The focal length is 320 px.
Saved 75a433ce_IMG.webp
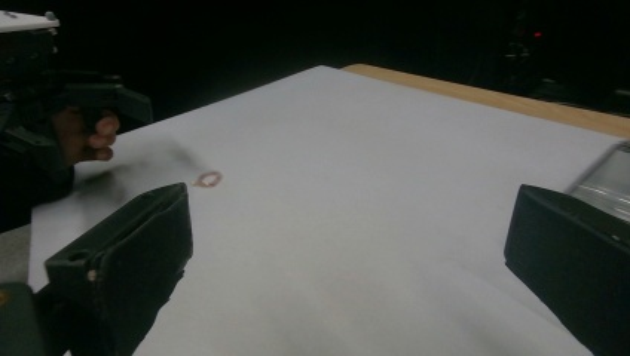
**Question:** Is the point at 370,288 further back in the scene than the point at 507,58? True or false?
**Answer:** False

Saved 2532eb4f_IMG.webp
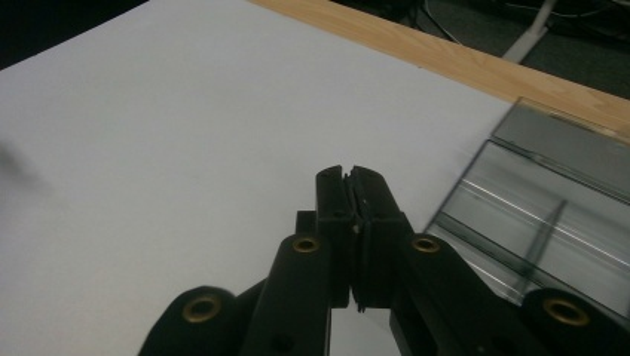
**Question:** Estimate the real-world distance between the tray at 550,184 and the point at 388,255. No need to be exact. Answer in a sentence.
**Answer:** The segment joining the tray at 550,184 and the point at 388,255 has a length of 24 cm.

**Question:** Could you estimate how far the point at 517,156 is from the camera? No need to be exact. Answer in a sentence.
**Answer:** Relative to the camera, the point at 517,156 sits at a depth of 27 cm.

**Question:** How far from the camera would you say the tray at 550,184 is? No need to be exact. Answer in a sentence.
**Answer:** Looking through the camera, the tray at 550,184 is about 25 cm away.

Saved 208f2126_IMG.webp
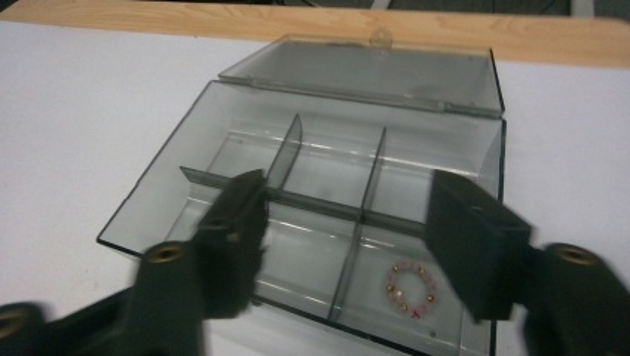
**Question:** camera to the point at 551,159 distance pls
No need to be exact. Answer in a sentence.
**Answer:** From the viewpoint of this photo, the point at 551,159 is 20 cm away.

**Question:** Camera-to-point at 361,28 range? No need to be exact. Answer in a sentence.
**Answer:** The estimated depth of the point at 361,28 from the camera is 34 cm.

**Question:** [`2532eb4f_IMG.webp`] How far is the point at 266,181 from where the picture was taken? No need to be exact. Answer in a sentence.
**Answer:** Seen from the camera, the point at 266,181 lies at a depth of 27 cm.

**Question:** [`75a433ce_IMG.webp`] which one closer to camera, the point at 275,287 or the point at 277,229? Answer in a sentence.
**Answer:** Looking at the point at 275,287 and the point at 277,229, the camera sits closer to the point at 275,287.

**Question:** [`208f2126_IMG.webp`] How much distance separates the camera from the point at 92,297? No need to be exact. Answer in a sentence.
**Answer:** The image puts the point at 92,297 at a depth of 19 cm.

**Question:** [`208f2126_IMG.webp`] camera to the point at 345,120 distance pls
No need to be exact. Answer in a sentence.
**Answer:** As far as I can tell, the point at 345,120 is 21 cm from the camera.

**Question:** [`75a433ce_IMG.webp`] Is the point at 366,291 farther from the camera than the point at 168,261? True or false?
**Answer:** True

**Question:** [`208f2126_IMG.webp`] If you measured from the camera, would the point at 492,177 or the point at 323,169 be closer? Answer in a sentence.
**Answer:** Of the point at 323,169 and the point at 492,177, the one nearer the lens is the point at 492,177.

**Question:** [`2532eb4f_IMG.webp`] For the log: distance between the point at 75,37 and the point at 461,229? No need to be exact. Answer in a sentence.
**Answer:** The straight-line distance between the point at 75,37 and the point at 461,229 is 51 cm.

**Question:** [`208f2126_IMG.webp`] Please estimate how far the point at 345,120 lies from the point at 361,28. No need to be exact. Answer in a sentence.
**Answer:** The estimated distance from the point at 361,28 to the point at 345,120 is 18 cm.

